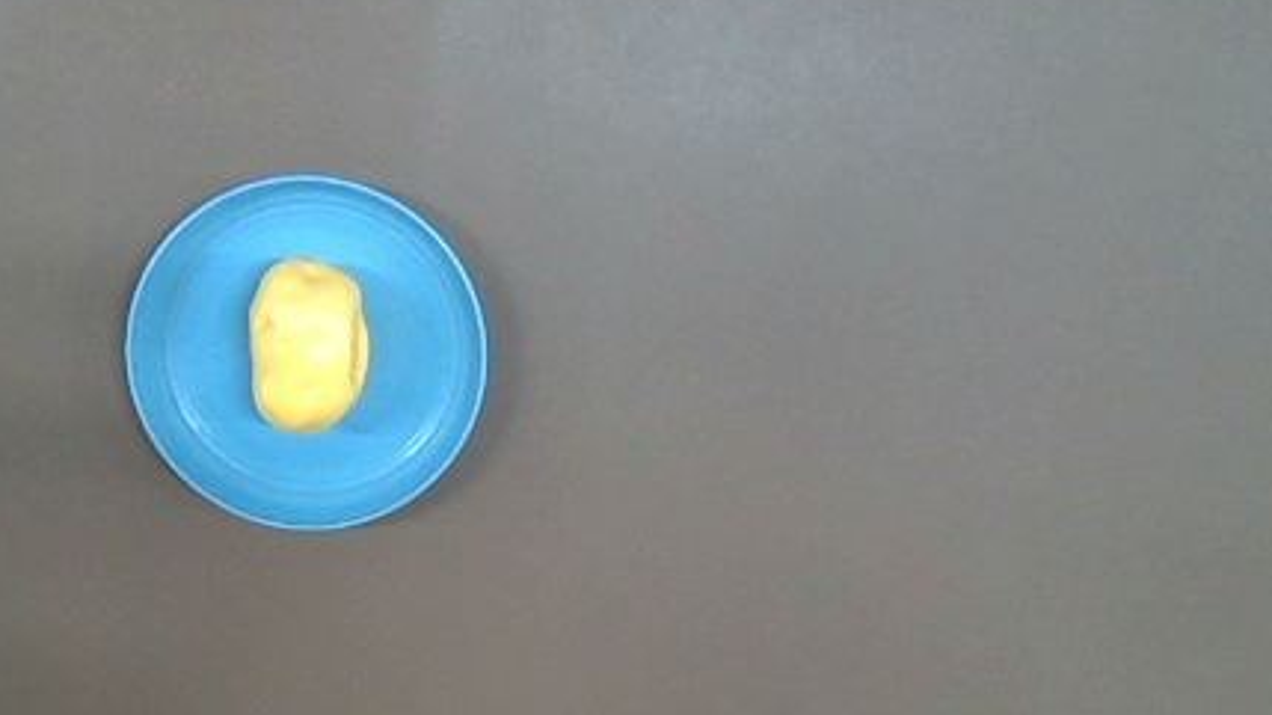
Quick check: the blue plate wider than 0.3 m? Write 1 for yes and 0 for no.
0
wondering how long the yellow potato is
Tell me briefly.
Approximately 0.090 m.
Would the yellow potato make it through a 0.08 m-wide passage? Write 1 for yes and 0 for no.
1
